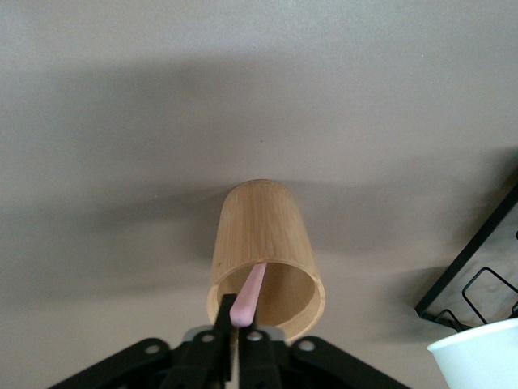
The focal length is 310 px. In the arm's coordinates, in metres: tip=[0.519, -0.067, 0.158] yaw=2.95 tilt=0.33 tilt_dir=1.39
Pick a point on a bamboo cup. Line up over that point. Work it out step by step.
Bamboo cup: at (261, 228)
Spot straight below the gripper: (243, 249)
Offset right in the picture ≈ 0.013 m
Offset up in the picture ≈ 0.002 m
Picture right, in the arm's axes = (cos(yaw), sin(yaw)) = (cos(2.95), sin(2.95)) = (-0.982, 0.190)
Picture up, in the arm's axes = (-sin(yaw), cos(yaw)) = (-0.190, -0.982)
Move = offset right · picture right + offset up · picture up = 0.013 · (-0.982, 0.190) + 0.002 · (-0.190, -0.982) = (-0.013, 0.001) m
Target = tip + move = (0.519, -0.067) + (-0.013, 0.001) = (0.506, -0.066) m
Length of the move = √((-0.013)² + 0.001²) = 0.013 m
Lined up to begin with (within 0.02 m)? 0.013 < 0.02, so yes
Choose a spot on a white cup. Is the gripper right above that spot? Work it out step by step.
White cup: at (477, 358)
Spot straight below the gripper: (243, 249)
Offset right in the picture ≈ 0.198 m
Offset up in the picture ≈ -0.121 m
Picture right, in the arm's axes = (cos(yaw), sin(yaw)) = (cos(2.95), sin(2.95)) = (-0.982, 0.190)
Picture up, in the arm's axes = (-sin(yaw), cos(yaw)) = (-0.190, -0.982)
Move = offset right · picture right + offset up · picture up = 0.198 · (-0.982, 0.190) + (-0.121) · (-0.190, -0.982) = (-0.171, 0.156) m
Target = tip + move = (0.519, -0.067) + (-0.171, 0.156) = (0.348, 0.089) m
Length of the move = √((-0.171)² + 0.156²) = 0.231 m
Lined up (within 0.02 m)? 0.231 ≥ 0.02, so no
